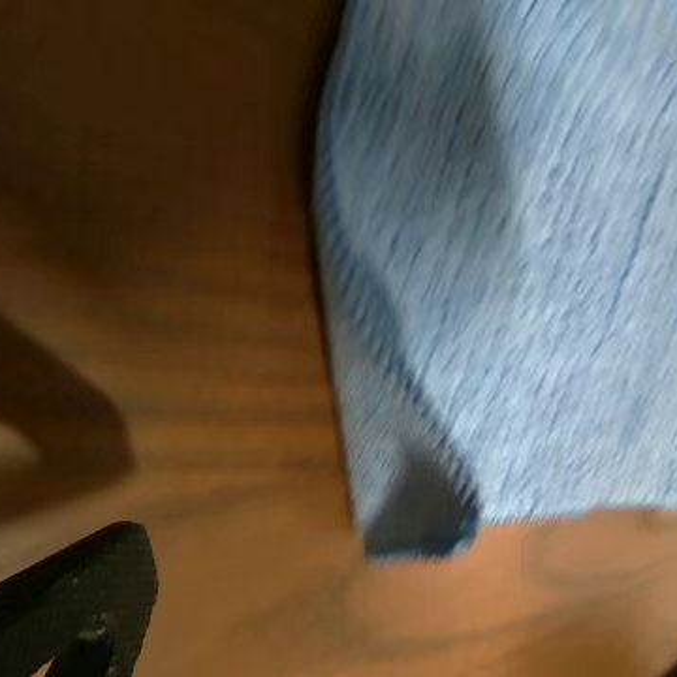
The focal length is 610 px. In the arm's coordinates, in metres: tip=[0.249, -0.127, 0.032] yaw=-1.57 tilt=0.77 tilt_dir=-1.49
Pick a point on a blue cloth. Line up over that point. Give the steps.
Blue cloth: at (587, 151)
Where the gripper would land: (266, 439)
Error right in the picture ≈ 0.102 m
Error up in the picture ≈ 0.051 m
Picture right, in the arm's axes = (cos(yaw), sin(yaw)) = (cos(-1.57), sin(-1.57)) = (0.001, -1.000)
Picture up, in the arm's axes = (-sin(yaw), cos(yaw)) = (1.000, 0.001)
Move = error right × picture right + error up × picture up = 0.102 × (0.001, -1.000) + 0.051 × (1.000, 0.001) = (0.051, -0.102) m
Target = tip + move = (0.249, -0.127) + (0.051, -0.102) = (0.300, -0.229) m
Length of the move = √(0.051² + (-0.102)²) = 0.114 m
Already lined up (within 0.02 m)? 0.114 ≥ 0.02, so no
